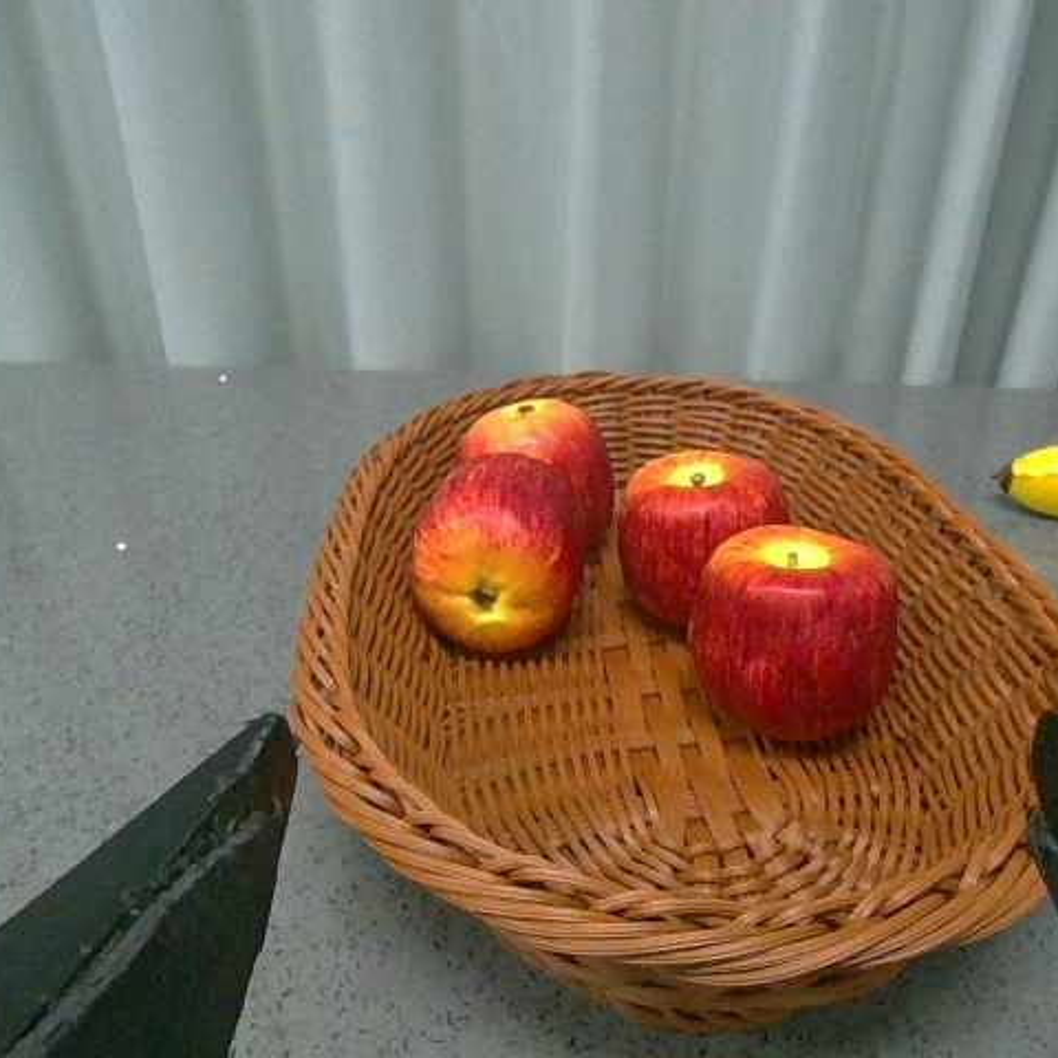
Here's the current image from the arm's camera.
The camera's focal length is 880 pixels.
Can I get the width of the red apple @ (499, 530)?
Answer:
Just about 0.063 m.
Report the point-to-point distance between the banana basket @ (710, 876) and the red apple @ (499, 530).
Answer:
I get 0.133 m.
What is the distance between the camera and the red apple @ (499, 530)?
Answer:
Depth: 0.311 m.
